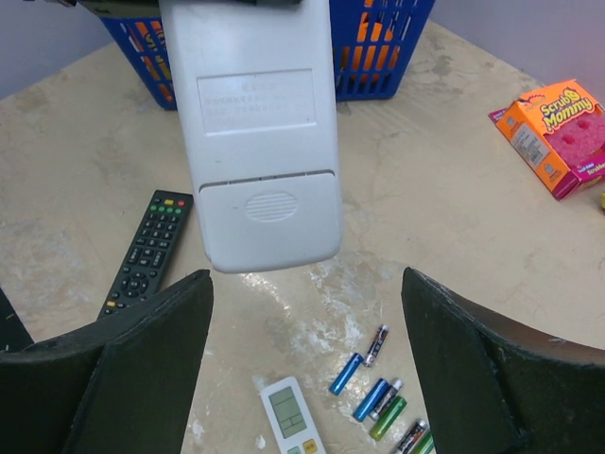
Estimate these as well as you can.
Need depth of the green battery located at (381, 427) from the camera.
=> Looks like 327 mm.
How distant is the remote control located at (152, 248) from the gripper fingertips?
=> I'd put it at 297 mm.
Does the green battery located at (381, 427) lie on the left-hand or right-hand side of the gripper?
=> Should be right.
